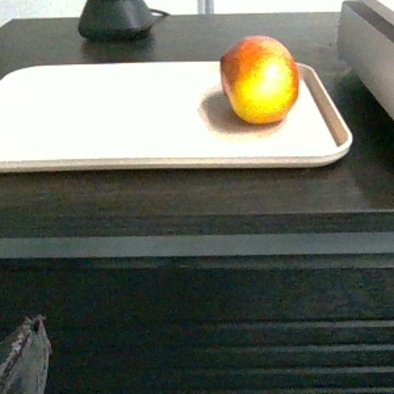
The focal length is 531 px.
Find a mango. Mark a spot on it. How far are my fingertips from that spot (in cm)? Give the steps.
Where the fingertips would meet: pixel (257, 326), depth ~ 10.0 cm
Mango: pixel (260, 80), depth ~ 40.7 cm
Forward = object depth - fingertip depth = 40.7 - 10.0 = 30.7 cm
Right of the fingertips ~ 2.9 cm
Down from the fingertips ~ -12.0 cm
Distance = sqrt(forward**2 + right**2 + down**2) = sqrt(30.7**2 + 2.9**2 + (-12.0)**2) = 33.1 cm
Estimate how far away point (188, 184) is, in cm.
35.7
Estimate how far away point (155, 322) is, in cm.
35.8
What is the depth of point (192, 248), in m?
0.339
